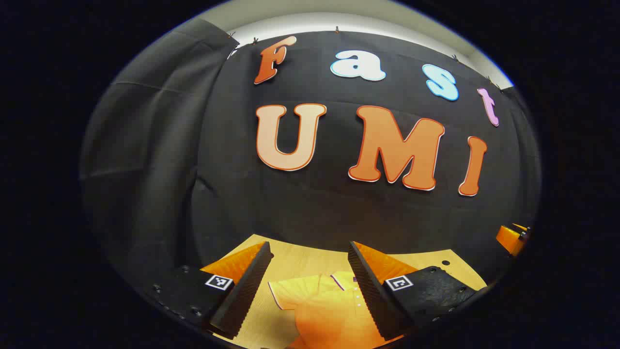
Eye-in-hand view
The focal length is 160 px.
**Question:** counter visible?
**Answer:** Yes.

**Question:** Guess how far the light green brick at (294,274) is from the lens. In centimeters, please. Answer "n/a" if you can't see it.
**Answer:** n/a

**Question:** In this picture, how far from the camera is point (234,176) in centimeters?
**Answer:** Around 66.2 centimeters.

